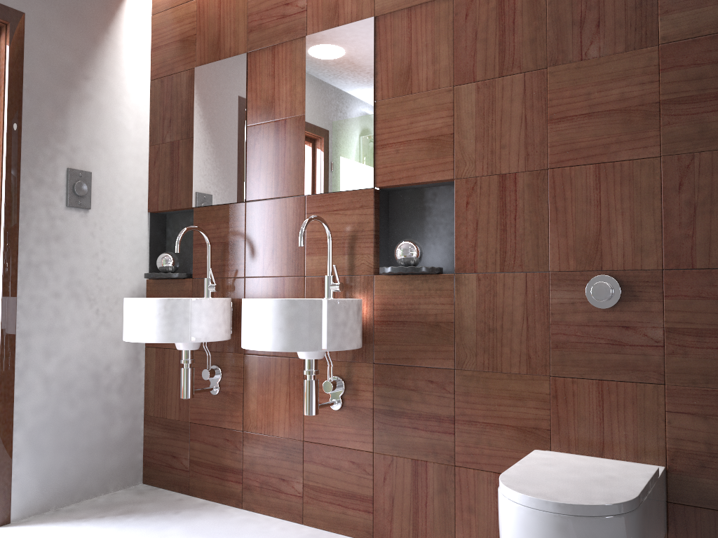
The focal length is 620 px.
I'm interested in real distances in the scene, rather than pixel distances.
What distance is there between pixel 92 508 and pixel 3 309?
89cm

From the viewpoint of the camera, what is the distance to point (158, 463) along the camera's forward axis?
284 cm

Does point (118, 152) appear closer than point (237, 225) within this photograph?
No

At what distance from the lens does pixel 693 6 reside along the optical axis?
1709 mm

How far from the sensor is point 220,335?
2.41m

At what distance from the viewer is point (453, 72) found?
2112 mm

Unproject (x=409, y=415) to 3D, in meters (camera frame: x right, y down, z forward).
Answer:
(0.17, 0.51, 2.15)

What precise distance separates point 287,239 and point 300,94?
0.58 m

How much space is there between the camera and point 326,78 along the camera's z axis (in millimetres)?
2396

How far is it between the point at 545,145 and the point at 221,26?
158 cm

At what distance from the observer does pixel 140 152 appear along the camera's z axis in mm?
2925

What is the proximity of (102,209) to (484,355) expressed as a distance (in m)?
1.79

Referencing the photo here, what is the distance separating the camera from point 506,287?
77.8 inches

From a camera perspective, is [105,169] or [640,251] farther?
[105,169]

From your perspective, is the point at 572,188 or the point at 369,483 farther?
the point at 369,483

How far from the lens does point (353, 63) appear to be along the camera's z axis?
2329mm

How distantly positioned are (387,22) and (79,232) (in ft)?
5.07

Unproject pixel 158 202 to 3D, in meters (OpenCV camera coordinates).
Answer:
(-0.94, -0.31, 2.91)

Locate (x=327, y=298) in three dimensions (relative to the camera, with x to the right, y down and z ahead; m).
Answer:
(-0.12, 0.11, 2.28)

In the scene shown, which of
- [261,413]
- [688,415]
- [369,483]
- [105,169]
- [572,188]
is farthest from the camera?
[105,169]

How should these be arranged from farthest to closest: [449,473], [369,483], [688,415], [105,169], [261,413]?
[105,169] > [261,413] > [369,483] > [449,473] > [688,415]

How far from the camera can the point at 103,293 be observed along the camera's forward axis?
2.74 metres

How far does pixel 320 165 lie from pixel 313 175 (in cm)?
5
